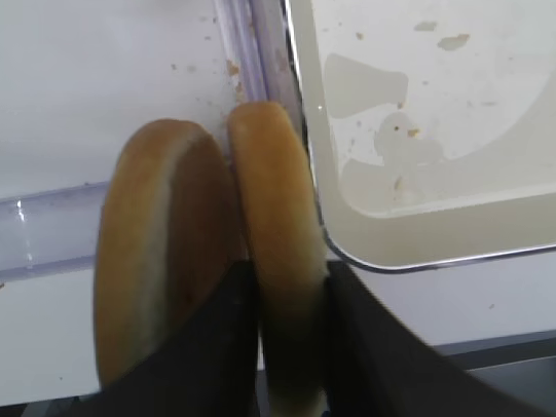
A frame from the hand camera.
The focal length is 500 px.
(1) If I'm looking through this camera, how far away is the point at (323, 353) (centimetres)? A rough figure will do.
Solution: 11 centimetres
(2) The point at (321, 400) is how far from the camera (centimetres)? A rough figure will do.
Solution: 12 centimetres
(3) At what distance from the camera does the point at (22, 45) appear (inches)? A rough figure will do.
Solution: 7 inches
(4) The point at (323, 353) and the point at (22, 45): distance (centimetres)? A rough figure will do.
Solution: 15 centimetres
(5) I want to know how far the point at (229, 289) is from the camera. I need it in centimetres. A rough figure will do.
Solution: 10 centimetres
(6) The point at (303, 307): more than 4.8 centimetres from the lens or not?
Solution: yep
